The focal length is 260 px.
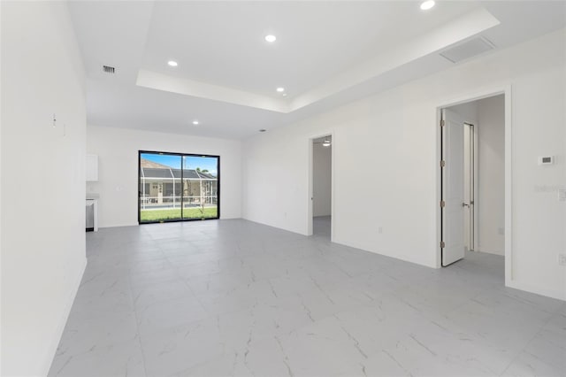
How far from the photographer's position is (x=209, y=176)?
9586 millimetres

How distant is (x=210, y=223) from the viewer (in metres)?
8.40

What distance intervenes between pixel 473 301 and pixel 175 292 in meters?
3.26

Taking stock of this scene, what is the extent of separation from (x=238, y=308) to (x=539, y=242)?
3425mm

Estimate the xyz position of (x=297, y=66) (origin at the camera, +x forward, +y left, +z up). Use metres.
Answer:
(4.28, -0.24, 1.97)

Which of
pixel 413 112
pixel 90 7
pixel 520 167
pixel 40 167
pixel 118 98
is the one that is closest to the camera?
pixel 40 167

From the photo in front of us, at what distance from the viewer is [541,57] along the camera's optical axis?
2.97m

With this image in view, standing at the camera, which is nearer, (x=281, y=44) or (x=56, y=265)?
(x=56, y=265)

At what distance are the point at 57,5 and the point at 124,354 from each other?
2704mm

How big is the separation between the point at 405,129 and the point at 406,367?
354 cm

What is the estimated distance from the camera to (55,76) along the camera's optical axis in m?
2.03

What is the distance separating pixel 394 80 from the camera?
412cm

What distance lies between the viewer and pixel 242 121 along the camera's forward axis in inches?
268

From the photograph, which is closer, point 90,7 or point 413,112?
point 90,7

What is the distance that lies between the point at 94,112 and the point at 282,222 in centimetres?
527

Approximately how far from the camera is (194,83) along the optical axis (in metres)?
4.89

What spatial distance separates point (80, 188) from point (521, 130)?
5.45 metres

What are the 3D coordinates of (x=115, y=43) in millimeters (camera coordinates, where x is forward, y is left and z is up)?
(3086, 1959, 1691)

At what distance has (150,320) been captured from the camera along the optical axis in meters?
2.38

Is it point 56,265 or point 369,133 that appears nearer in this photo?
point 56,265

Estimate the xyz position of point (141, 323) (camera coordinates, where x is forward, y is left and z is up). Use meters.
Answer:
(2.33, 1.25, -1.19)

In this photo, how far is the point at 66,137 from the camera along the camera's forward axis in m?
2.50

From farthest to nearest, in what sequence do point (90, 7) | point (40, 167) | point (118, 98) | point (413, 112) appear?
1. point (118, 98)
2. point (413, 112)
3. point (90, 7)
4. point (40, 167)
